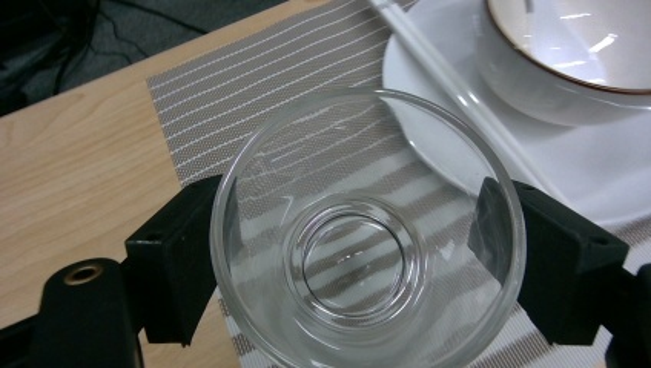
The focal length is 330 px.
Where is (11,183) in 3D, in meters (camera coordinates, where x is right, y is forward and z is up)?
(-0.229, 0.241, 0.001)

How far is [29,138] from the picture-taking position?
10.04 inches

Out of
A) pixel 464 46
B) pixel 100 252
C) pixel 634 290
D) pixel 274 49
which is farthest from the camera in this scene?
pixel 274 49

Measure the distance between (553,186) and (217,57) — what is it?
250 millimetres

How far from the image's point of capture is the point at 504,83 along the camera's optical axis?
18.6cm

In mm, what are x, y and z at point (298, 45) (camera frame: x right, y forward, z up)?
(-21, 262, 110)

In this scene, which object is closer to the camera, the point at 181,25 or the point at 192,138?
the point at 192,138

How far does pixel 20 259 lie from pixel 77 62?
3.999 ft

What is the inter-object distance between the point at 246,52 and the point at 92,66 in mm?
1168

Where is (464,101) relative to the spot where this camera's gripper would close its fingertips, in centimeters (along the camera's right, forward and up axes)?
(7.6, 9.2, 5.9)

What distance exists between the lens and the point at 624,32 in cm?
19.0

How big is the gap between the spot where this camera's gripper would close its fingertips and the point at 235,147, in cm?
14.4

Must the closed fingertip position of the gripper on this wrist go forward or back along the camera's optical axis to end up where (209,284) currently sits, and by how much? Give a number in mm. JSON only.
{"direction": "back", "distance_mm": 28}

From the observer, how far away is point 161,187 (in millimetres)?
228

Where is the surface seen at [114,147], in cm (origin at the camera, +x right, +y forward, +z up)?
(-15.6, 24.4, 2.7)

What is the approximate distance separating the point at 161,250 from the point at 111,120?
0.238 m

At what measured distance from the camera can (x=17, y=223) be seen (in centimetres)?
22.8

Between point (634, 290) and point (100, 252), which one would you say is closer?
point (634, 290)

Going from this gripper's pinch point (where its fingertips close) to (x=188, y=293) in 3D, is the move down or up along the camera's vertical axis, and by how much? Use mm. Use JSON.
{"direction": "down", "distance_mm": 17}

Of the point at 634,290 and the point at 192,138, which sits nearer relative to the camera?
the point at 634,290

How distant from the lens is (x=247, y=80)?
0.254 metres

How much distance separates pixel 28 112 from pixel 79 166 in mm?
77

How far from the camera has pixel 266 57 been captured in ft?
0.855

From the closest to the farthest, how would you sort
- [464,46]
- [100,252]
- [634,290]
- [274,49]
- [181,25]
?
[634,290] → [100,252] → [464,46] → [274,49] → [181,25]

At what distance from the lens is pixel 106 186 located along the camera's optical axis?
0.233 meters

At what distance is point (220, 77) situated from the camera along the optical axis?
0.258 meters

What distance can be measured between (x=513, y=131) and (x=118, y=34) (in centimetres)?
135.9
